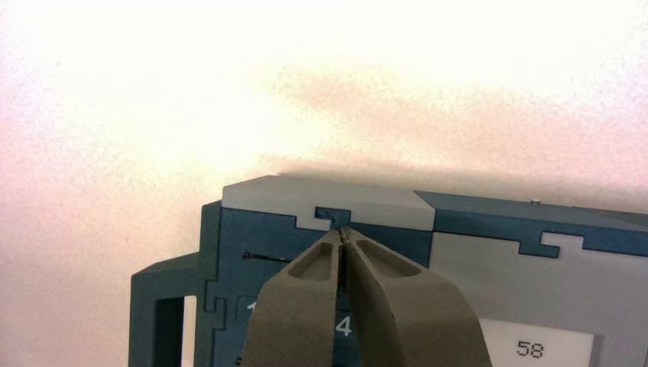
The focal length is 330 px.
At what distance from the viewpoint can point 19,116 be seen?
266 millimetres

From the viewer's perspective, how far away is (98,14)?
250mm

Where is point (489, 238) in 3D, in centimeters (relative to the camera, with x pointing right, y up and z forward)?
(7.5, -2.6, 14.5)

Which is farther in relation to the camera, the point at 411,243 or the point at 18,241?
the point at 18,241

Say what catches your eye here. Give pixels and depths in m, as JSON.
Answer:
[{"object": "display", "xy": [538, 351], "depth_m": 0.146}]

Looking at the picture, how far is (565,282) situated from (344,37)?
193 millimetres

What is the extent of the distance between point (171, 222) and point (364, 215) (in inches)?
6.95

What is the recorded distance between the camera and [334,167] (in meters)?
0.237

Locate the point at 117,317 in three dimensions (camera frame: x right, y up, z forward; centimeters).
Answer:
(-17.3, -11.5, 27.2)

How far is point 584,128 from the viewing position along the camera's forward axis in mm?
214

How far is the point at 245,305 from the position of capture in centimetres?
16.1

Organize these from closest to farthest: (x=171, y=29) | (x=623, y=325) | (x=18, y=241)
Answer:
(x=623, y=325) < (x=171, y=29) < (x=18, y=241)

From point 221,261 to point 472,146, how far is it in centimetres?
17.8

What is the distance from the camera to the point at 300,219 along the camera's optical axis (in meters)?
0.154

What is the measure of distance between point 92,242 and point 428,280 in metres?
0.287

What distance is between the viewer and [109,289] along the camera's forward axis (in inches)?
10.65

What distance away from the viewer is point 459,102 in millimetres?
222

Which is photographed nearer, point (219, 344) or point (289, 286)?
point (289, 286)
